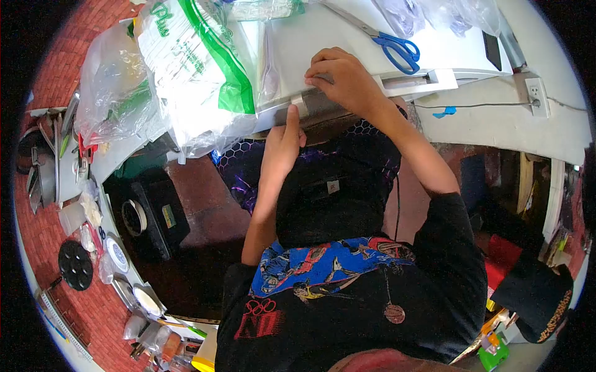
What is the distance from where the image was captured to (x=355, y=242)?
1.105ft

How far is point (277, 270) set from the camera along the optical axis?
296 mm

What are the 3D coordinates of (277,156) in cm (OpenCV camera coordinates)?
(-4.4, -5.2, 28.5)

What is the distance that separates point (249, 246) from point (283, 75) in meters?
0.31

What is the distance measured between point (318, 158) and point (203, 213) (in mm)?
1132

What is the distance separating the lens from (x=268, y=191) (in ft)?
0.98

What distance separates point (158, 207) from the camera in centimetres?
93.7

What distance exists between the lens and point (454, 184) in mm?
285

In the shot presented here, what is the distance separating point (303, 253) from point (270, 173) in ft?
0.49

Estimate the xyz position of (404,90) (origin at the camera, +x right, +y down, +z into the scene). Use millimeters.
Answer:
(189, -194, 294)

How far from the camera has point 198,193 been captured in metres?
1.24

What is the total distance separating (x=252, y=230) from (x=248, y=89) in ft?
0.79

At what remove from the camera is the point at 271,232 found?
1.171ft

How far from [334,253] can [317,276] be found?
0.181ft

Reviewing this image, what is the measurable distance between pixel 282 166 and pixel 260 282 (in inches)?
7.29

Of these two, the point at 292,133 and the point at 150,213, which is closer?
the point at 292,133

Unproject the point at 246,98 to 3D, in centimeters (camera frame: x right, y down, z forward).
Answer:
(-9.2, -14.3, 25.9)

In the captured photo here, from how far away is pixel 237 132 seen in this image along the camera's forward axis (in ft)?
0.99

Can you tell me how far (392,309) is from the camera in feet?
0.55
